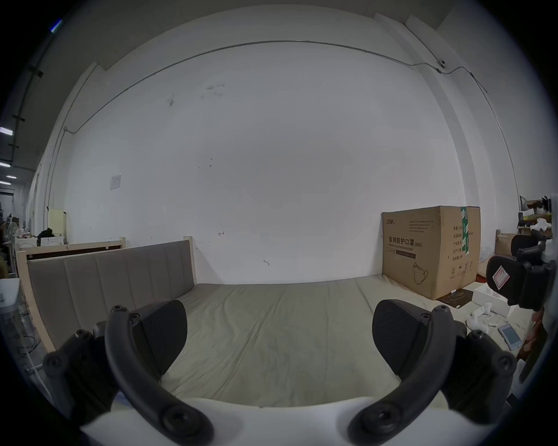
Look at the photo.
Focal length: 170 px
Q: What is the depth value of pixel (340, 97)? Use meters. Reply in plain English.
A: Somewhere near 1.188 m.
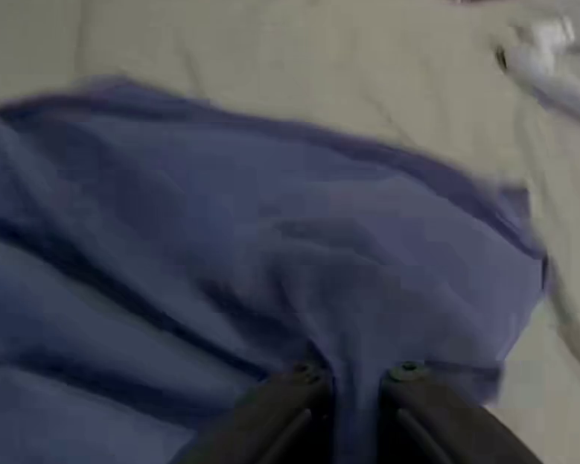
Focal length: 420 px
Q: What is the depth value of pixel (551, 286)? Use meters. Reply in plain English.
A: Somewhere near 0.212 m.
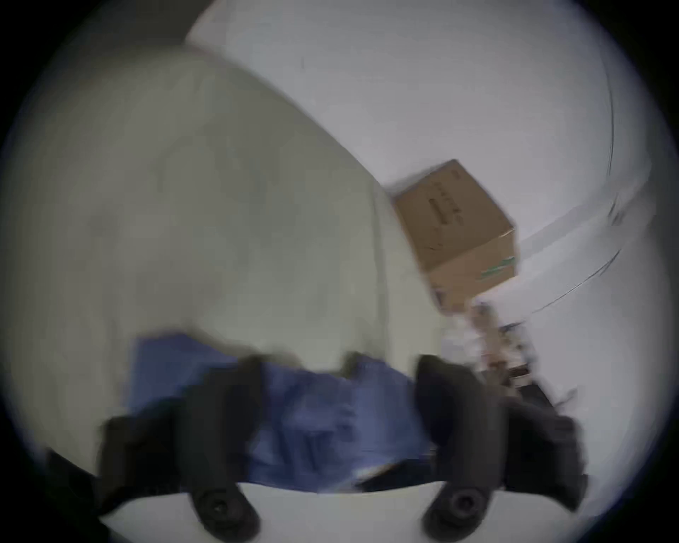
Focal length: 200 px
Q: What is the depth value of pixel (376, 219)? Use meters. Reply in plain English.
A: Somewhere near 0.710 m.
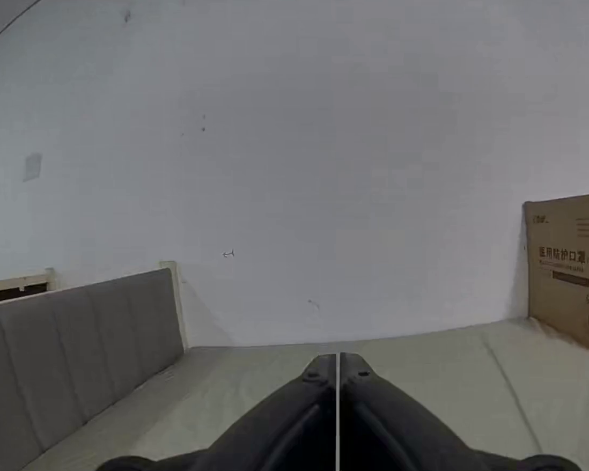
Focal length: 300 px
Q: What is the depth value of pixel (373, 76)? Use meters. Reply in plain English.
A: Somewhere near 1.136 m.
